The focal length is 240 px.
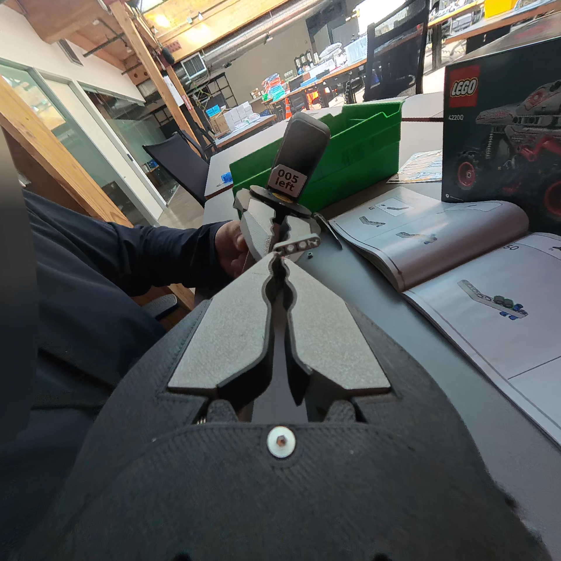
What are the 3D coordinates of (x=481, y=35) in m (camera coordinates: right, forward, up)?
(1.302, 1.524, 1.588)

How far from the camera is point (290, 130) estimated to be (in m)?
0.237

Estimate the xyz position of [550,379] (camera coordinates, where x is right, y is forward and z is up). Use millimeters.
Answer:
(159, 139, -58)

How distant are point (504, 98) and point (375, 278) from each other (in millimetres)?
175

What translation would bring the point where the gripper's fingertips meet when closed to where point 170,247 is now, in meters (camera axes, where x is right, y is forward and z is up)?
(-0.170, 0.212, 0.038)

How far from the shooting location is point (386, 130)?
1.164 ft

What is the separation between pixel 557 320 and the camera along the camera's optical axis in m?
0.157

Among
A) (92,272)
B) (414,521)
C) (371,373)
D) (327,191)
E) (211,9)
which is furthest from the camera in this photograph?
(211,9)

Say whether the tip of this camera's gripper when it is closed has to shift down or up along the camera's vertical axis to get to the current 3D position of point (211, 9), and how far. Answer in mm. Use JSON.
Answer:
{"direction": "up", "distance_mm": 5629}

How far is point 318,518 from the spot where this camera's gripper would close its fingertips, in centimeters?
12.5

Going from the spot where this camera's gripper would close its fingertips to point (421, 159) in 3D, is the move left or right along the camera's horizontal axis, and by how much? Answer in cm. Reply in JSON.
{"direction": "right", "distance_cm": 24.4}

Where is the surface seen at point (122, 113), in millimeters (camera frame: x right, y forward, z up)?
(-3358, 4996, 3550)

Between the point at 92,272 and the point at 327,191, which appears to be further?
the point at 327,191

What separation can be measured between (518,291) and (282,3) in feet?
24.856

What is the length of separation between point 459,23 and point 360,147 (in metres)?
6.272

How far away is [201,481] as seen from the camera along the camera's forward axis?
4.4 cm

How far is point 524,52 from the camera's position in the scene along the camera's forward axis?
0.166 metres

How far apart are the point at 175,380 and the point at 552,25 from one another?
336 mm

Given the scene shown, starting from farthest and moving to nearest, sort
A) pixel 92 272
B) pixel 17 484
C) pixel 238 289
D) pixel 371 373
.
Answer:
pixel 92 272 → pixel 17 484 → pixel 238 289 → pixel 371 373

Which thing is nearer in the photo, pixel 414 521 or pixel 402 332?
pixel 414 521

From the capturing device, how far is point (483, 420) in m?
0.139

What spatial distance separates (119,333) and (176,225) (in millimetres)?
3939

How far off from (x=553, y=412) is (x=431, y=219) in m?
0.191

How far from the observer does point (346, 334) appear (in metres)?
0.081

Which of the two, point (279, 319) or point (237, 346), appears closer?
point (237, 346)

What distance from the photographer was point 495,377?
149mm

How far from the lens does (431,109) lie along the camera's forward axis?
1.907ft
